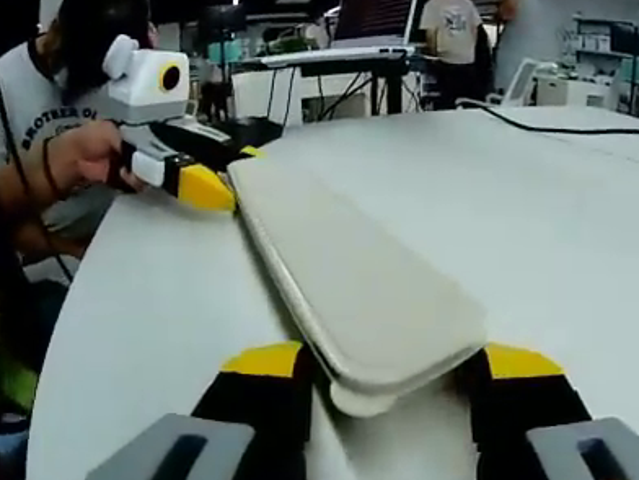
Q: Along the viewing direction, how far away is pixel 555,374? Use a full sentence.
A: Pixel 555,374 sits 7.3 cm from the camera.
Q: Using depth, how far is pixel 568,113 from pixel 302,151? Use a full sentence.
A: Measured in 3D, the distance from pixel 568,113 to pixel 302,151 is 63.7 cm.
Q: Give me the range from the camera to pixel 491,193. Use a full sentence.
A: The photo places pixel 491,193 at a depth of 24.6 cm.
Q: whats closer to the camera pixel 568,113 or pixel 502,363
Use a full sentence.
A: Looking at pixel 568,113 and pixel 502,363, what sits nearer the lens is pixel 502,363.
